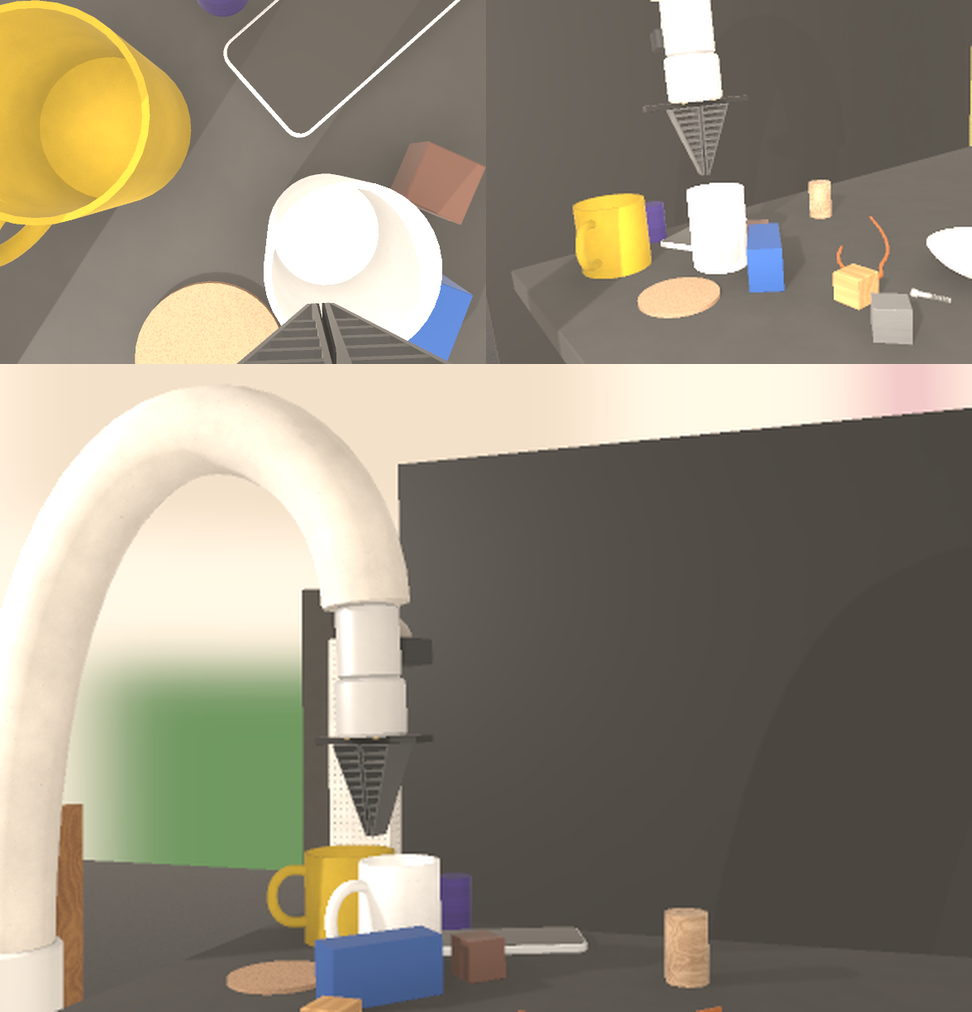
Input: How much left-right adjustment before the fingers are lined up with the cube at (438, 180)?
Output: 0.070m right
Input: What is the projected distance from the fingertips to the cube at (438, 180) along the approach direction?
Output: 0.087m
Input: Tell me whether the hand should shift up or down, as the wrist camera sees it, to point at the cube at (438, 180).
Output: Up
